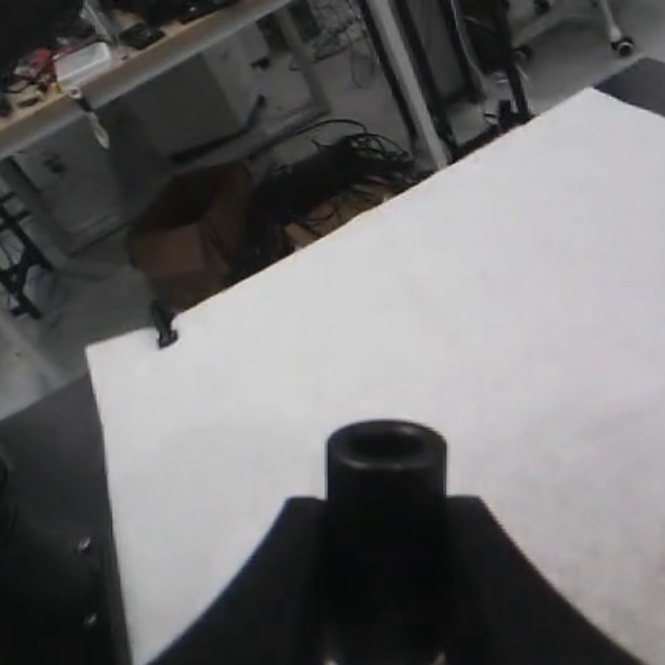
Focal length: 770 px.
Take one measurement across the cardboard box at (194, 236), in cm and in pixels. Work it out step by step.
Real size ~ 40.1 cm
Edges: (151, 280), (251, 181)
Size in pixels = sqrt((251 - 151)**2 + (280 - 181)**2) = 141 px
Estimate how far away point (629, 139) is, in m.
0.74
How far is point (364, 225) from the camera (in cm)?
80.0
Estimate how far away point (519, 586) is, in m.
0.09
